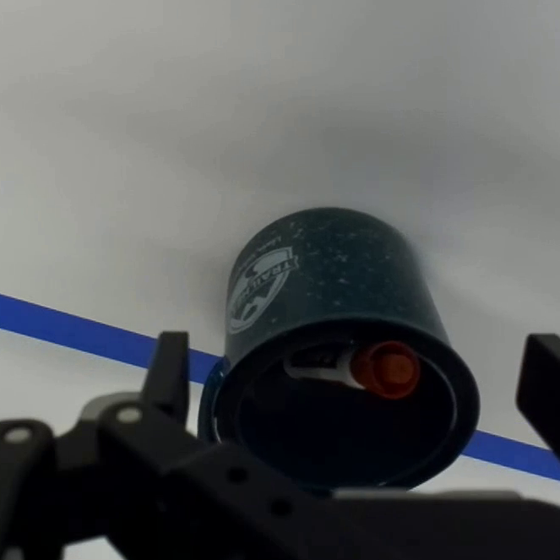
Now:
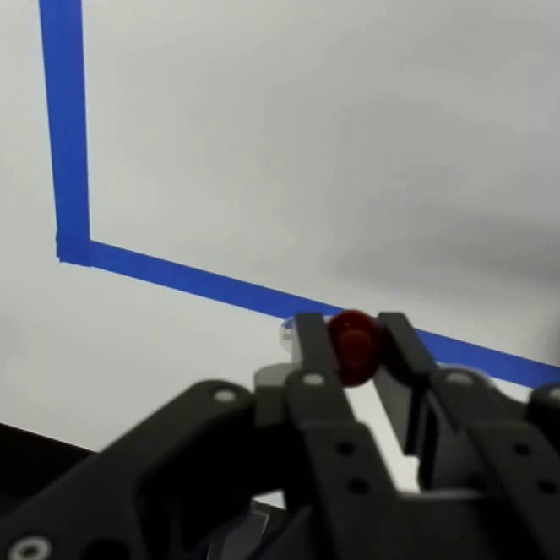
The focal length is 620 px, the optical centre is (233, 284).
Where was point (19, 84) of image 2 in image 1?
out of view
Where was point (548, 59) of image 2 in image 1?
out of view
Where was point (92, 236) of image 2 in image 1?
out of view
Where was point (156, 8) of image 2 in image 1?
out of view
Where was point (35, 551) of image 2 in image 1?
on the gripper
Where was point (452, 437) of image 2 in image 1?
on the gripper
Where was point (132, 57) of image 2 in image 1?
out of view
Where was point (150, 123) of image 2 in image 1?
out of view
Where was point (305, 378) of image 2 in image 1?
on the gripper
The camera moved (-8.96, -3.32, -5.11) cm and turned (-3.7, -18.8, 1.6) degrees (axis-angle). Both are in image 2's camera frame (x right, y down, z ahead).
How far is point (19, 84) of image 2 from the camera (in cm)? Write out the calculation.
Match in image 1: out of view, so can't triangulate
Depth ≈ 35.0 cm
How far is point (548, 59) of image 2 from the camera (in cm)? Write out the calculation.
Match in image 1: out of view, so can't triangulate
Depth ≈ 27.1 cm
